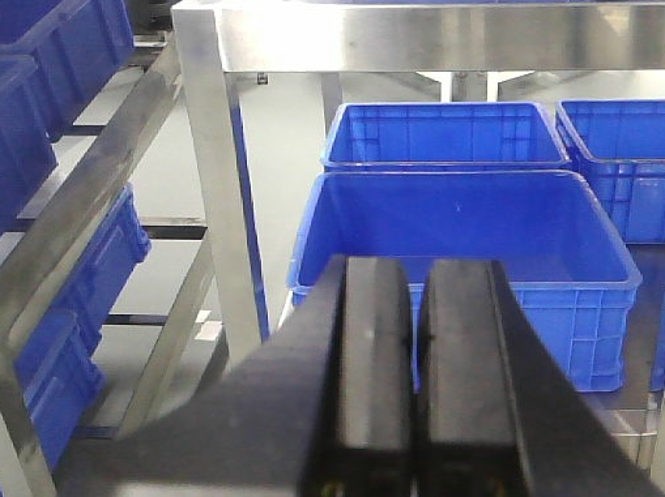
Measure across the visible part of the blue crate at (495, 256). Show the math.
True size ≈ 45.3 cm
Edge pixels: (310, 199), (634, 299)
Apparent size = √((634 − 310)² + (299 − 199)²) = 339 px
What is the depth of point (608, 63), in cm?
56.7
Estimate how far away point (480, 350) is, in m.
0.09
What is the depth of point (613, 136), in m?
1.37
